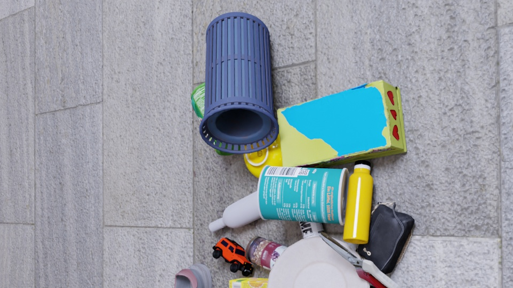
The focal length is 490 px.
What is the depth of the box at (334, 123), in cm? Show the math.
Opposite edges: (279, 136), (402, 114)
Real size ≈ 22.6 cm
Apparent size = √((402 - 279)² + (136 - 114)²) = 125 px
Depth = focal length × real size / apparent size = 490 × 22.6 / 125 = 88.6 cm
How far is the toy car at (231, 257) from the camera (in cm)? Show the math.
Opposite edges: (216, 244), (252, 272)
Real size ≈ 9.7 cm
Apparent size = √((252 - 216)² + (272 - 244)²) = 46 px
Depth = focal length × real size / apparent size = 490 × 9.7 / 46 = 103.3 cm
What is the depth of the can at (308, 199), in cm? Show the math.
Opposite edges: (257, 189), (346, 195)
Real size ≈ 15.7 cm
Apparent size = √((346 - 257)² + (195 - 189)²) = 89 px
Depth = focal length × real size / apparent size = 490 × 15.7 / 89 = 86.4 cm
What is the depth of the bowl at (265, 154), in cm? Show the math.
Opposite edges: (246, 167), (281, 148)
Real size ≈ 7.8 cm
Apparent size = √((281 - 246)² + (167 - 148)²) = 40 px
Depth = focal length × real size / apparent size = 490 × 7.8 / 40 = 95.5 cm
